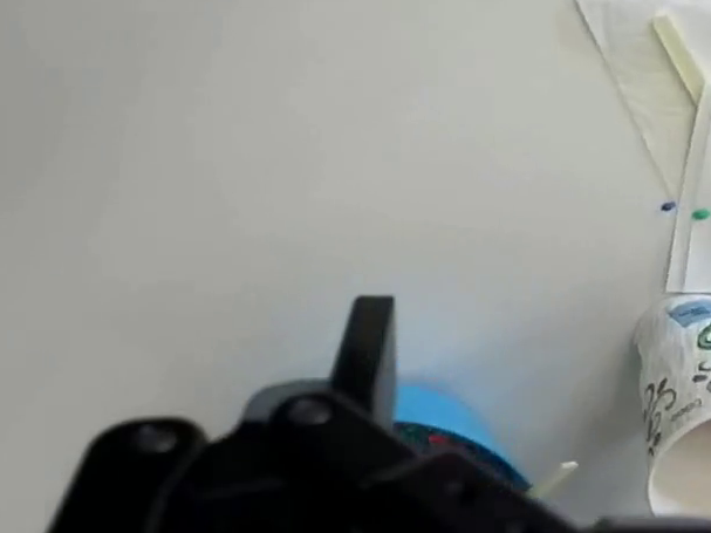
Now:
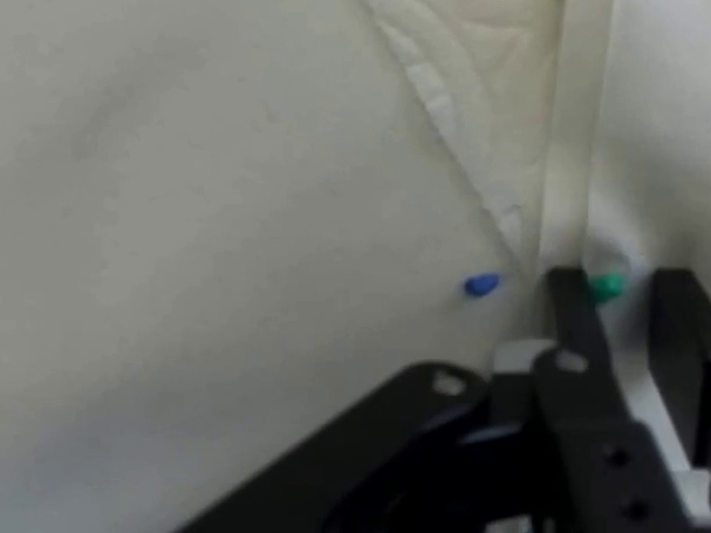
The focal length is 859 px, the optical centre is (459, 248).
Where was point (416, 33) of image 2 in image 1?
[645, 119]
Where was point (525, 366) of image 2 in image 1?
on the gripper
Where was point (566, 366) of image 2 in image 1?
on the gripper
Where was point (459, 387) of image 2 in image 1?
on the gripper
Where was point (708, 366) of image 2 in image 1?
on the gripper
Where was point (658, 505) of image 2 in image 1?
on the gripper
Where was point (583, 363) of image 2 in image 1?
on the gripper
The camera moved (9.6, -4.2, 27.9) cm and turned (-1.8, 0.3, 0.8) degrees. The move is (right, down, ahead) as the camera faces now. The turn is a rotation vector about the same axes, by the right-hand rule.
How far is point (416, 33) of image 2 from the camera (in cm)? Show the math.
Same point in image 1: (645, 119)
Lens distortion: small
Corrected for the turn = (645, 119) rotated by (1.8, -0.3, -0.8) degrees = (639, 89)
Shift in x = 639 − 416 = 223 px
Pixels from centre = 639 − 459 = 180 px
Depth = (focal length × move right − pixels from centre × move ahead) ÷ shift = (859 × 9.6 − 180 × 27.9) ÷ 223 = (8246.4 − 5022) ÷ 223 = 3224.4 ÷ 223 = 14.5 cm
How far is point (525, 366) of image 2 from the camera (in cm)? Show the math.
Same point in image 1: it moves with the camera, so can't triangulate
Estimated depth ≈ 13.7 cm
